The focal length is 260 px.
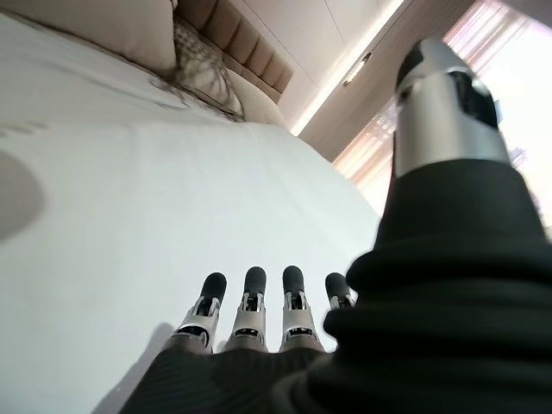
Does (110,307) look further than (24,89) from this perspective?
No

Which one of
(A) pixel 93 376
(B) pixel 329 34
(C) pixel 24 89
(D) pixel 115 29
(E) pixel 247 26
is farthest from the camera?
(B) pixel 329 34

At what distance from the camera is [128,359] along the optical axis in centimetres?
20.0

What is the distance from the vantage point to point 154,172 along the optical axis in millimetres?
373

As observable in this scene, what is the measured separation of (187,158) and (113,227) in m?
0.206

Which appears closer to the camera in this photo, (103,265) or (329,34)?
(103,265)

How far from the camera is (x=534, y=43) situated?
6.470ft

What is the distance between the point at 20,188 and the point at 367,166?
2772 mm

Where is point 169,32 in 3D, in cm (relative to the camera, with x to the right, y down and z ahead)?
(-41.9, -70.2, 103.3)

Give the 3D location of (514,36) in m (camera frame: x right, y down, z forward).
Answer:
(1.848, -1.373, 2.050)

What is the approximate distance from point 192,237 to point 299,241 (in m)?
0.207

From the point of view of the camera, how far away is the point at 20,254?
0.217 m

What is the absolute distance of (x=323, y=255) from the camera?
487mm

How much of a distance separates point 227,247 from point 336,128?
2.663 m

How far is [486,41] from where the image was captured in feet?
7.135

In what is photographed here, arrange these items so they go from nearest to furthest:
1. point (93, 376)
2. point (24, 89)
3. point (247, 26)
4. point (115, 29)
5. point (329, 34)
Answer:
point (93, 376)
point (24, 89)
point (115, 29)
point (247, 26)
point (329, 34)

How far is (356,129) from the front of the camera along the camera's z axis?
105.68 inches

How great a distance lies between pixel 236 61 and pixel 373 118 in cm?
156.3

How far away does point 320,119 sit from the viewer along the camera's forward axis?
2.807 m

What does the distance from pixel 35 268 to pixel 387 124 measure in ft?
9.330

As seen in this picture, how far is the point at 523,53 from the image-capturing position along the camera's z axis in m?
2.016

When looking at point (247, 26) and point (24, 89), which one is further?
point (247, 26)

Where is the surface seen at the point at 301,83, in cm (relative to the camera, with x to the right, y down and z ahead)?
(22.5, -117.8, 242.3)
